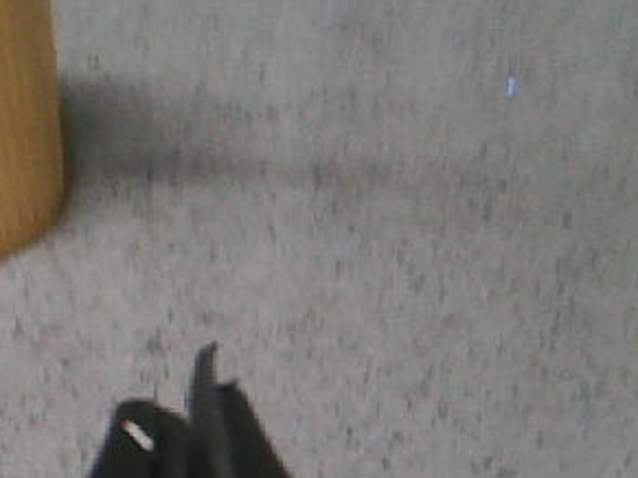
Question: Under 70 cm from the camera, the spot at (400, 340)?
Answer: Yes

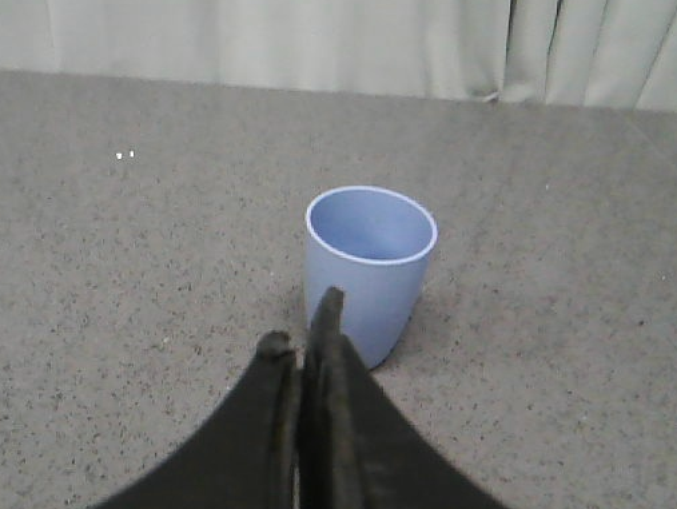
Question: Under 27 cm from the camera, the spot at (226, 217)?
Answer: No

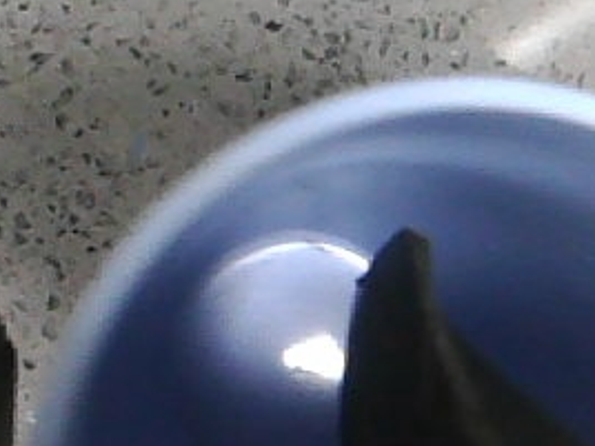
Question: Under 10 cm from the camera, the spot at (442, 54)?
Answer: No

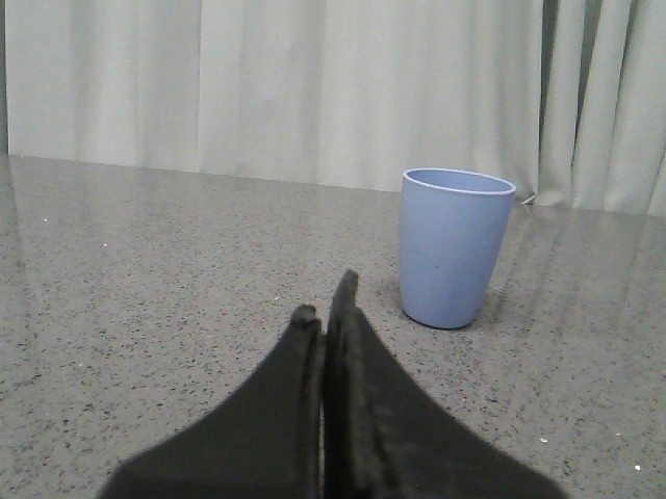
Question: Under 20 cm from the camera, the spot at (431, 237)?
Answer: No

